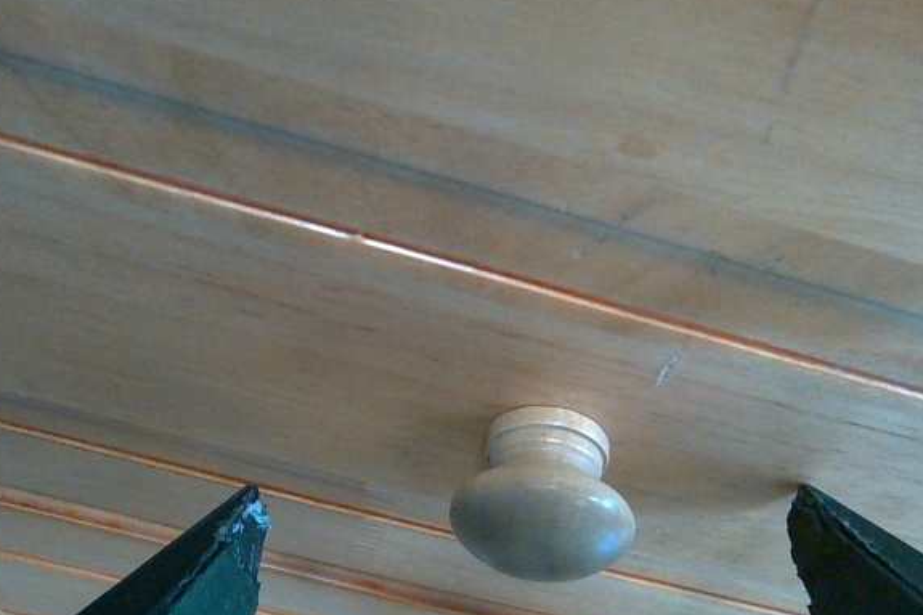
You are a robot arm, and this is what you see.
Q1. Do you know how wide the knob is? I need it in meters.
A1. 0.021

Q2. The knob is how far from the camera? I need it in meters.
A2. 0.079

